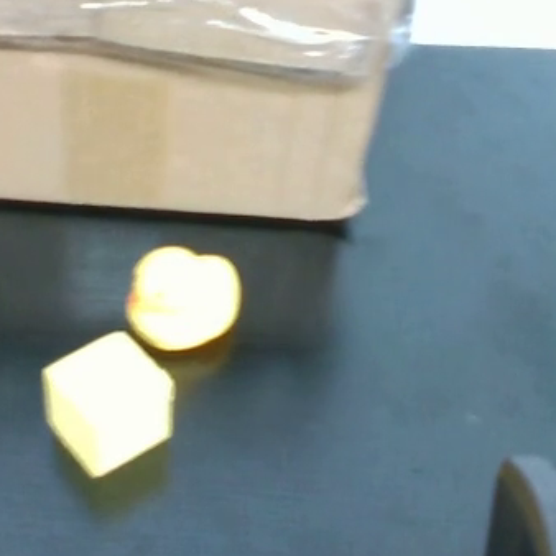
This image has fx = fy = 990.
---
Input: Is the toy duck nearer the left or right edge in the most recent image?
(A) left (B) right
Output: A
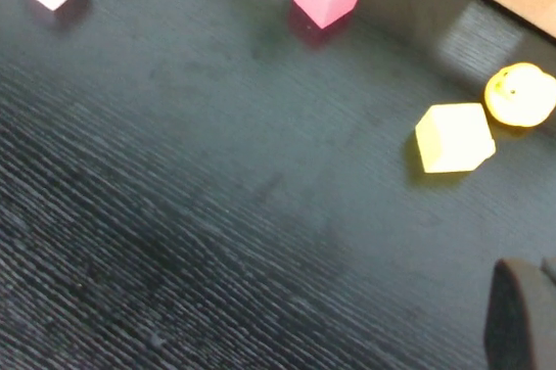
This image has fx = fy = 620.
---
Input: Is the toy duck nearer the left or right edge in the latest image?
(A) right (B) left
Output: A
